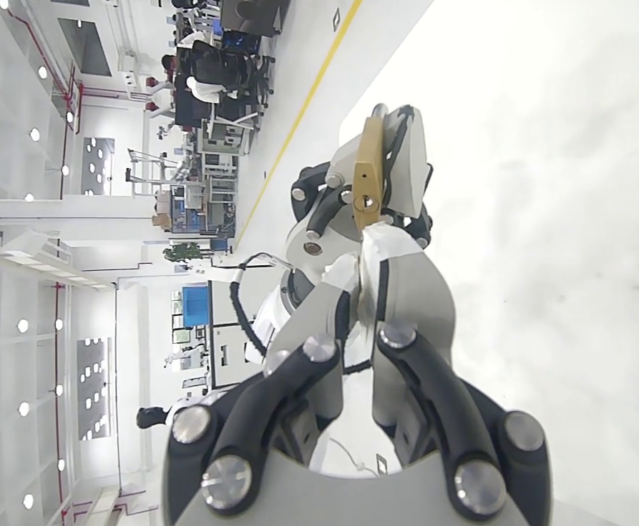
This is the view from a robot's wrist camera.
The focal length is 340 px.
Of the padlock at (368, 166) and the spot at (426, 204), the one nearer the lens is the padlock at (368, 166).
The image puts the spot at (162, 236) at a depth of 5.5 m.
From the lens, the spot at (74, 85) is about 6.0 m away.
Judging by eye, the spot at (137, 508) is 5.8 m from the camera.
